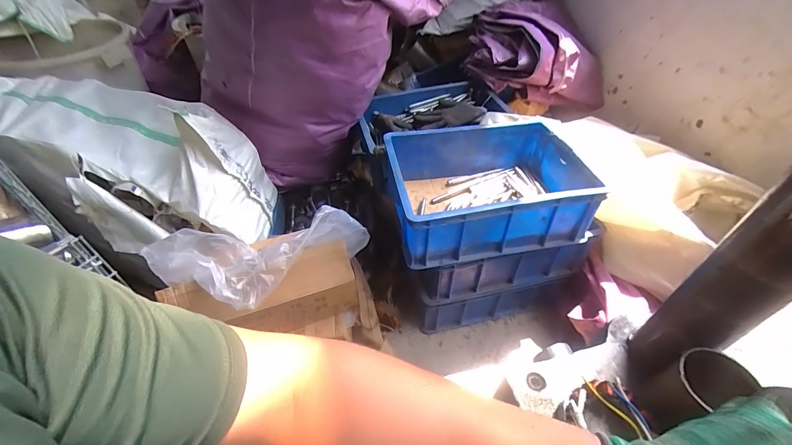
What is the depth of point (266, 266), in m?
0.623
